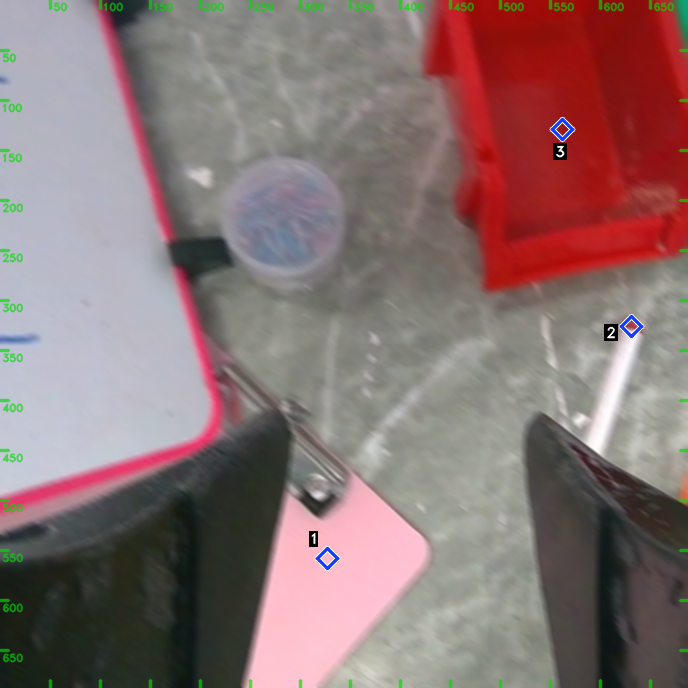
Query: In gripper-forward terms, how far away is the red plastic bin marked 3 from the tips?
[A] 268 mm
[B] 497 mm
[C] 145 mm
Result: [A]
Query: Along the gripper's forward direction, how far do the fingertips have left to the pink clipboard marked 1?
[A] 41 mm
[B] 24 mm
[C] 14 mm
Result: [A]
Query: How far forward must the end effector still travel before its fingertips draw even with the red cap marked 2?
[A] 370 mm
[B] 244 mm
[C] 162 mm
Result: [C]
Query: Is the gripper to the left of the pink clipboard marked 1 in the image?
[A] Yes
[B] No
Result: [B]
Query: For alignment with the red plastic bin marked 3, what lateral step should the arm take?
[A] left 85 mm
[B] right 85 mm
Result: [B]
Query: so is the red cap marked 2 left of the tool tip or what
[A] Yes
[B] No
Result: [B]
